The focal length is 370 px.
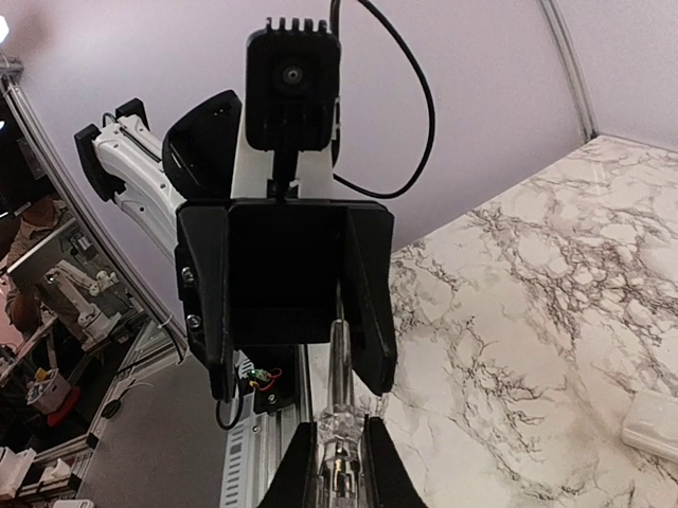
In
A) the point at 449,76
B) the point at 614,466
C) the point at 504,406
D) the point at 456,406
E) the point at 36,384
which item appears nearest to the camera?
the point at 614,466

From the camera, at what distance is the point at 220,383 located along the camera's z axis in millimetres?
91

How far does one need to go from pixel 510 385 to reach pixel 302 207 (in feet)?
0.932

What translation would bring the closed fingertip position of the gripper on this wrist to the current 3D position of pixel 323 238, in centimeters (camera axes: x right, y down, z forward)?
(-0.5, -5.7, 6.4)

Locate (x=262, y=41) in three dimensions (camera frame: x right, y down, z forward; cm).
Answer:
(-2.5, -7.7, 11.7)

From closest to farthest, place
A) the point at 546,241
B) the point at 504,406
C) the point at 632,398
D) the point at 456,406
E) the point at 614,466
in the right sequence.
the point at 614,466 → the point at 632,398 → the point at 504,406 → the point at 456,406 → the point at 546,241

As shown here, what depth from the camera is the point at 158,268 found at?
0.685m

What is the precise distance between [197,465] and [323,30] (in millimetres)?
510

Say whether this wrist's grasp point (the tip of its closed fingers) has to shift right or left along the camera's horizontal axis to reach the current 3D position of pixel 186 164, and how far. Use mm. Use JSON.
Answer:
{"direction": "left", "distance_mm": 95}

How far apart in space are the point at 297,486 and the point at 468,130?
708 millimetres

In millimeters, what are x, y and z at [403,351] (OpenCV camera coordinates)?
(88, 123, 430)

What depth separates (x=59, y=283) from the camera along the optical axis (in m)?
1.057

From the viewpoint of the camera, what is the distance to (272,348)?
0.506 m

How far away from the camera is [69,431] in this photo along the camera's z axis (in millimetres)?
1691

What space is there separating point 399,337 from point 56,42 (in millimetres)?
798

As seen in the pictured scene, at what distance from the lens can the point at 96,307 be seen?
3.645 ft

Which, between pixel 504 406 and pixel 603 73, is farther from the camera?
pixel 603 73

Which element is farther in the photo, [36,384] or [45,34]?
[36,384]

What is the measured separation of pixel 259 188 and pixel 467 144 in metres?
0.605

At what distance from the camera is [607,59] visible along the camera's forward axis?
493 mm

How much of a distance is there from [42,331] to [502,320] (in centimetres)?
378.1

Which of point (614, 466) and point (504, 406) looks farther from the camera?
point (504, 406)

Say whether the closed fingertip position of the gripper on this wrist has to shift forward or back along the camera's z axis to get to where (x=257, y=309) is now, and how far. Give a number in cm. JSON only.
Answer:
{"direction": "forward", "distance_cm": 7.0}

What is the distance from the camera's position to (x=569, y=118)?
0.658 m

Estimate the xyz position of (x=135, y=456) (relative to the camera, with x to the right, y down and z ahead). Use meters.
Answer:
(-0.329, 0.344, 0.486)

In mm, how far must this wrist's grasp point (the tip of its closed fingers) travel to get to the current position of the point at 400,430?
280

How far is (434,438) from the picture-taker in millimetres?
305
